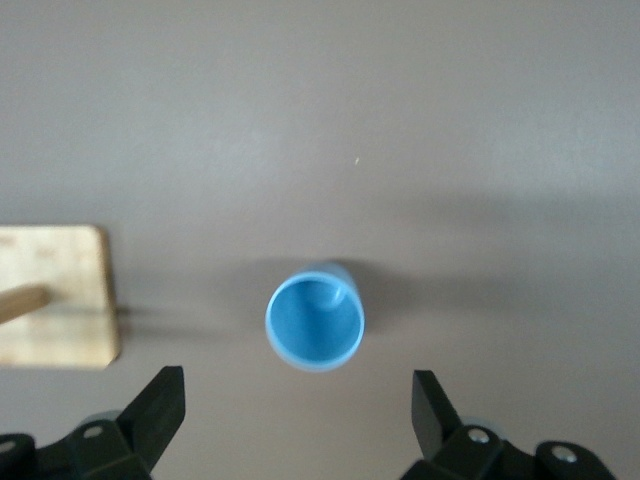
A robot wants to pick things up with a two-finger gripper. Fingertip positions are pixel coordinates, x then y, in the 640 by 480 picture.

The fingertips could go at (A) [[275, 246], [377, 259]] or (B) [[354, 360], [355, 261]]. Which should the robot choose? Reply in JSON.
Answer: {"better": "B", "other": "slips"}

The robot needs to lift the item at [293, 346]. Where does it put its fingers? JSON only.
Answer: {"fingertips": [[267, 300], [367, 325]]}

